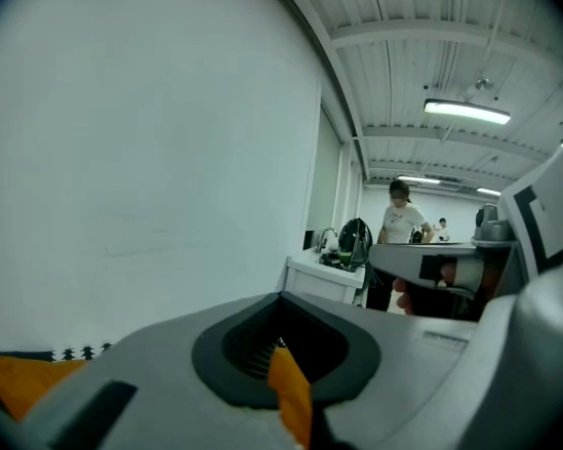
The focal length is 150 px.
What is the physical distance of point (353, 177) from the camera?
10.556 ft

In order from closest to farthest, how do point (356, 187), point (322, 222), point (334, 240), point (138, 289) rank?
1. point (138, 289)
2. point (334, 240)
3. point (322, 222)
4. point (356, 187)

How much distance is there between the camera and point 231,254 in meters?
0.64

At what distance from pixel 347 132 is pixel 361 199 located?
2712 millimetres

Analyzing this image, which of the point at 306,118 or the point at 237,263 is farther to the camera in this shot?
the point at 306,118

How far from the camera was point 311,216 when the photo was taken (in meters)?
1.72

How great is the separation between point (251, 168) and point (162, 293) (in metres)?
0.60

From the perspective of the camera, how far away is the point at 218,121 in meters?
0.47

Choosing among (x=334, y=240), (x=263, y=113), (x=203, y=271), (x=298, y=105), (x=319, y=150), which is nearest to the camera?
(x=203, y=271)

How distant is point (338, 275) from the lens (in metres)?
0.88

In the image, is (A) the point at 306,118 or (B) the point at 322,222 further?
(B) the point at 322,222

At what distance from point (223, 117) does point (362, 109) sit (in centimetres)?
250.6

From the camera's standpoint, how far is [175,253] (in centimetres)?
43.7

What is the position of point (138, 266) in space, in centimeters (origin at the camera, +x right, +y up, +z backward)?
(-40.6, -12.3, -34.1)

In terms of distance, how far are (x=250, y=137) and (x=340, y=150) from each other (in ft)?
8.04

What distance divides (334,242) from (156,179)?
56.04 inches

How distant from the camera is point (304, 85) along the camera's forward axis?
89.9 cm

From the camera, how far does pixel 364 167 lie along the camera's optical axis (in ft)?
12.30

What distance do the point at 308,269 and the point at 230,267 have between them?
526 mm

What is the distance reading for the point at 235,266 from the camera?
670mm

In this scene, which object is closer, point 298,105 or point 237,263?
point 237,263

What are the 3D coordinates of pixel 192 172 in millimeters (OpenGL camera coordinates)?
(-287, 168, -440)

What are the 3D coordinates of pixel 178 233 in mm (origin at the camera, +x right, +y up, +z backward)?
(-326, -28, -438)
